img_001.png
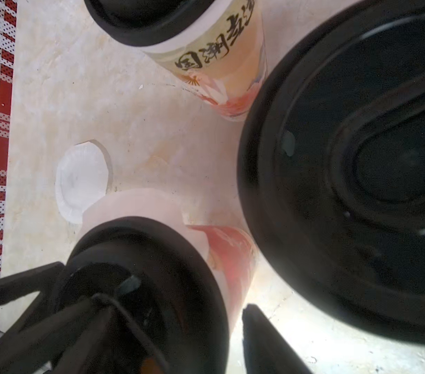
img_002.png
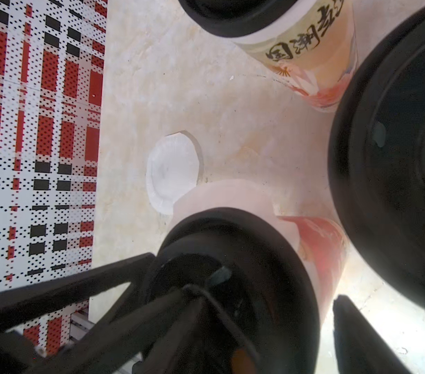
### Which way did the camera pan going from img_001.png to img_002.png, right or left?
Left

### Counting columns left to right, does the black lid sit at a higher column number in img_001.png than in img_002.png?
No

